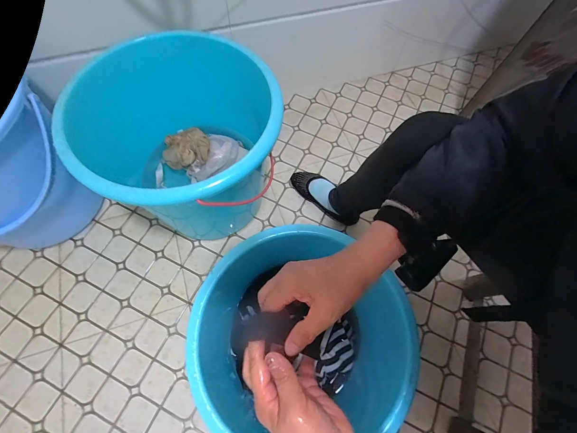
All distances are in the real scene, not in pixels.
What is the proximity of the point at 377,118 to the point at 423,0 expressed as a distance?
363 mm

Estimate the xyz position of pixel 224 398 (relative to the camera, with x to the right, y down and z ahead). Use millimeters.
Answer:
(-92, 261, 391)

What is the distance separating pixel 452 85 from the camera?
42.71 inches

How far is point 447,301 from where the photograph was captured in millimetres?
729

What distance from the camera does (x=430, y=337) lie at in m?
0.704

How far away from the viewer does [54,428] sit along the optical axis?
595 mm

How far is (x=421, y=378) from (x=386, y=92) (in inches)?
37.14

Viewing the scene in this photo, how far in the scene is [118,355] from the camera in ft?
2.159

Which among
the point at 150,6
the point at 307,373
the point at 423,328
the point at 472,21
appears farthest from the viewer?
the point at 472,21

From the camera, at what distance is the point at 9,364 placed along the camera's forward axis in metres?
0.635

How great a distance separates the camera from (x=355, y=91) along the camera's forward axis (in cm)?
103.7

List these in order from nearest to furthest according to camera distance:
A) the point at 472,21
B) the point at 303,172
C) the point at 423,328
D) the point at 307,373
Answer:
the point at 307,373
the point at 423,328
the point at 303,172
the point at 472,21

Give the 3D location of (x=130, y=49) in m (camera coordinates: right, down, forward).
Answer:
(-0.310, -0.327, 0.535)

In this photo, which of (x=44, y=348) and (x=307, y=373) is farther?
(x=44, y=348)

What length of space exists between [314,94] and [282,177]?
15.08 inches

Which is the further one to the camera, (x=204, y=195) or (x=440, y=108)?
(x=440, y=108)

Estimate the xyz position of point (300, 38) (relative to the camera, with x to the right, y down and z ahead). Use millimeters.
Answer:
(38, -567, 873)

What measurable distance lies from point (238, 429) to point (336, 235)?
31.0cm

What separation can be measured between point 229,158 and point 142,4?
37.7 centimetres

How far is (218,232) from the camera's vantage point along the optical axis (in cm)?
74.6

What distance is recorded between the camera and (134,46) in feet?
1.750

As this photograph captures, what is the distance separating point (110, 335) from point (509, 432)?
0.975 meters

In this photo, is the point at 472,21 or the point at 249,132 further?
the point at 472,21
